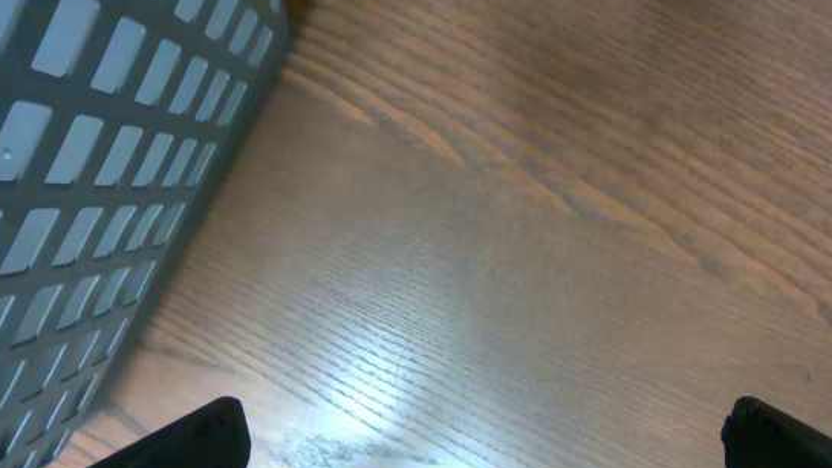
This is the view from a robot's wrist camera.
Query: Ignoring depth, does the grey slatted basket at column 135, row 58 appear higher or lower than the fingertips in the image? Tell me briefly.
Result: In the image, the grey slatted basket at column 135, row 58 appears higher than the fingertips.
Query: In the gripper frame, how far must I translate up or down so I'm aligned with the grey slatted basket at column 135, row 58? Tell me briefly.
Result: I'd say 57 mm up.
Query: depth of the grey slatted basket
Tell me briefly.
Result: The camera is 177 mm from the grey slatted basket.
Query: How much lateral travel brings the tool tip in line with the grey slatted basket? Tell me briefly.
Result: 123 mm to the left.
